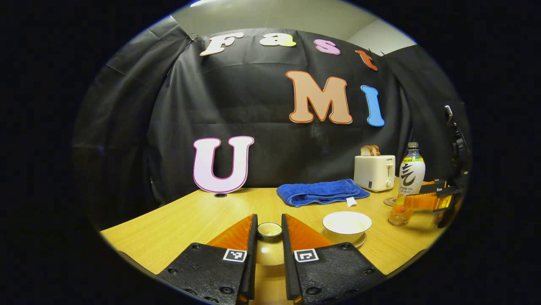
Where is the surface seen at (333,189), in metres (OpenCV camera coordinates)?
(0.255, 0.161, 0.490)

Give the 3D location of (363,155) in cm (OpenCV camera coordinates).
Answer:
(49.7, 0.7, 60.2)

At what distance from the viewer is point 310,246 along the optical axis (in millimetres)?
70

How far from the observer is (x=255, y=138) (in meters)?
0.681

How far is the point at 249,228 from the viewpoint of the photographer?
10.5 cm

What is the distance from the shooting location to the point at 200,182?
598mm

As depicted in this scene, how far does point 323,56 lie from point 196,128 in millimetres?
977

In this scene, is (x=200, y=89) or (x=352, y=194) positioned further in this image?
(x=200, y=89)

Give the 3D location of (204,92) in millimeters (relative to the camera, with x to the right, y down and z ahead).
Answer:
(-399, -426, 679)

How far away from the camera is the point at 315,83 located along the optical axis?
2.005 ft

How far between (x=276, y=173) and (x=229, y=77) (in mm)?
681

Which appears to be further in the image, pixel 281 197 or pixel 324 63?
pixel 324 63

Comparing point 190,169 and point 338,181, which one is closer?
point 338,181

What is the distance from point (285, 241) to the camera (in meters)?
0.081

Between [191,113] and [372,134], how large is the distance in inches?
45.25

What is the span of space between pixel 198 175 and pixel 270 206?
1.389 feet

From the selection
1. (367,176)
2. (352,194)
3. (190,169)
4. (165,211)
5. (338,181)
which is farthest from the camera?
(190,169)

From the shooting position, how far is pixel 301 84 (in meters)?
0.599

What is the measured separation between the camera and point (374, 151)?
0.538m

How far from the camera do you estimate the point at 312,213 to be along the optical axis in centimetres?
34.0

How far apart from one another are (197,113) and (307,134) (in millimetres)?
633

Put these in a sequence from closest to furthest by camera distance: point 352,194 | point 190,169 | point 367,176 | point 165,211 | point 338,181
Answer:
point 165,211 < point 352,194 < point 367,176 < point 338,181 < point 190,169

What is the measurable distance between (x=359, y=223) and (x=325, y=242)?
135 millimetres
